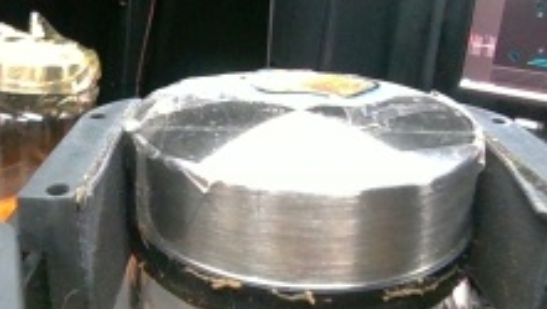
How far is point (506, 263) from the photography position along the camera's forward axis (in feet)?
0.28

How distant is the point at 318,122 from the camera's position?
3.44 inches

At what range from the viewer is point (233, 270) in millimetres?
74

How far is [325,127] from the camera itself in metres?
0.09

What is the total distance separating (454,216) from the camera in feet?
0.26

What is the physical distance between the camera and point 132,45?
1406 millimetres

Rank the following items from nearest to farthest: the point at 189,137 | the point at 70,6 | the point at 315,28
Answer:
the point at 189,137, the point at 70,6, the point at 315,28

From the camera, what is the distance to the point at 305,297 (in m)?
0.07

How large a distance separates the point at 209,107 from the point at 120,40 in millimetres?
1414

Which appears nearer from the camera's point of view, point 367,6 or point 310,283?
point 310,283

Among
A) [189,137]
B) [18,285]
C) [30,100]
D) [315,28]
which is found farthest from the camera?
[315,28]

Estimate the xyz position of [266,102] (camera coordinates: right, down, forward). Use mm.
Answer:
(-1, -9, 95)

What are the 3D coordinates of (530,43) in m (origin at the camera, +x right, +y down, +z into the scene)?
(0.798, -0.349, 1.685)

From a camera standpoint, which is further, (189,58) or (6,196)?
(189,58)

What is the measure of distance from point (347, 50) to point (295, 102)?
1743 mm

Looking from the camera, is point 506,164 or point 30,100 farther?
point 30,100

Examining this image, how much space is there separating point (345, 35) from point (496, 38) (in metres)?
0.48

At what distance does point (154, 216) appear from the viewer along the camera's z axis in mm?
80

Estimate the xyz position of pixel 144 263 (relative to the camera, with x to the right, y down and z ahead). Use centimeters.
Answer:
(-2.0, 1.7, 8.3)

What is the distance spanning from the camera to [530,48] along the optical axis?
5.534ft

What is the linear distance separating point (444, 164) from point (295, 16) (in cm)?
164.0

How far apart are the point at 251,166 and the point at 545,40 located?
1.83 metres
